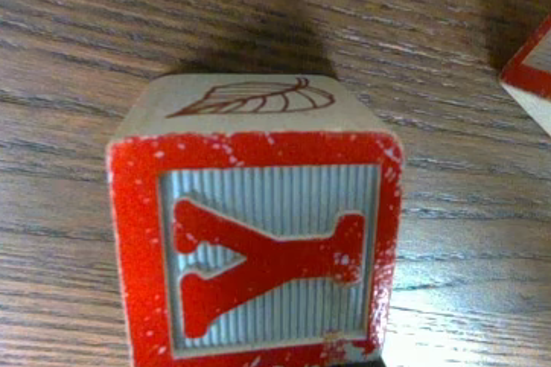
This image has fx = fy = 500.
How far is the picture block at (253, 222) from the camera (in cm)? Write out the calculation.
Real size ≈ 2.9 cm
Edge pixels: (116, 234), (398, 210)
Size in the image = sqrt((398 - 116)^2 + (234 - 210)^2) = 283 px
Depth = focal length * real size / size in the image = 500 * 2.9 / 283 = 5.1 cm
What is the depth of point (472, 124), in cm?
8.8
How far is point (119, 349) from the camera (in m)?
0.09
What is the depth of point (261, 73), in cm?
7.7
